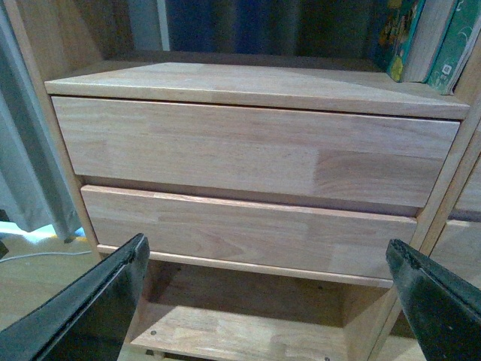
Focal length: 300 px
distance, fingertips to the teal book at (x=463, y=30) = 42.4cm
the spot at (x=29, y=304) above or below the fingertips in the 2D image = below
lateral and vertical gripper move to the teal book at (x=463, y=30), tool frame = 26.3cm to the right, 5.1cm up
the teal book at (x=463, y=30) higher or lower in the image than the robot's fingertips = higher
